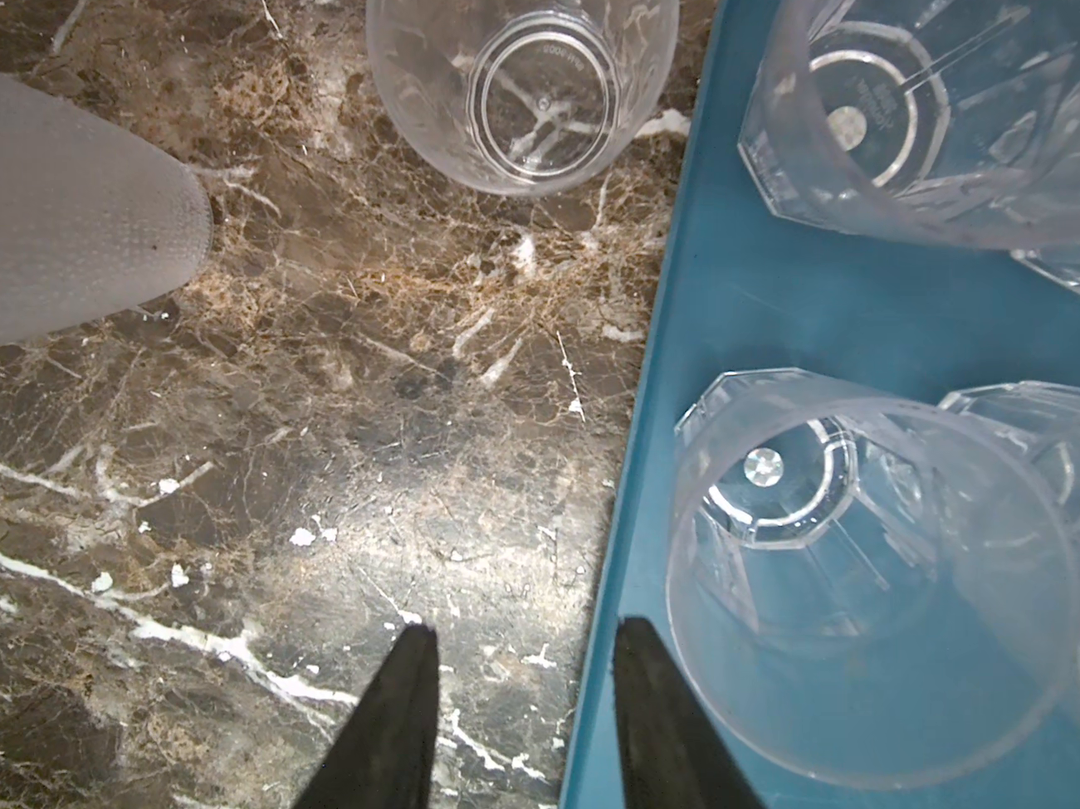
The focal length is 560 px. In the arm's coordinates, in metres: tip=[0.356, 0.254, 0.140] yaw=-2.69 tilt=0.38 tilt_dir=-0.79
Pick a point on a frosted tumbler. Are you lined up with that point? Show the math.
Frosted tumbler: at (10, 221)
Going straight down, the gripper lands at: (569, 437)
Offset right in the picture ≈ -0.131 m
Offset up in the picture ≈ 0.070 m
Picture right, in the arm's axes = (cos(yaw), sin(yaw)) = (cos(-2.69), sin(-2.69)) = (-0.900, -0.436)
Picture up, in the arm's axes = (-sin(yaw), cos(yaw)) = (0.436, -0.900)
Move = offset right × picture right + offset up × picture up = -0.131 × (-0.900, -0.436) + 0.070 × (0.436, -0.900) = (0.148, -0.006) m
Goal = tip + move = (0.356, 0.254) + (0.148, -0.006) = (0.504, 0.248) m
Distance to move = √(0.148² + (-0.006)²) = 0.148 m
Lined up (within 0.02 m)? 0.148 ≥ 0.02, so no
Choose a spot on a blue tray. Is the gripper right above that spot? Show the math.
Blue tray: at (918, 322)
Going straight down, the gripper lands at: (569, 437)
Offset right in the picture ≈ 0.122 m
Offset up in the picture ≈ 0.045 m
Picture right, in the arm's axes = (cos(yaw), sin(yaw)) = (cos(-2.69), sin(-2.69)) = (-0.900, -0.436)
Picture up, in the arm's axes = (-sin(yaw), cos(yaw)) = (0.436, -0.900)
Move = offset right × picture right + offset up × picture up = 0.122 × (-0.900, -0.436) + 0.045 × (0.436, -0.900) = (-0.090, -0.094) m
Goal = tip + move = (0.356, 0.254) + (-0.090, -0.094) = (0.266, 0.160) m
Distance to move = √((-0.090)² + (-0.094)²) = 0.130 m
Lined up (within 0.02 m)? 0.130 ≥ 0.02, so no
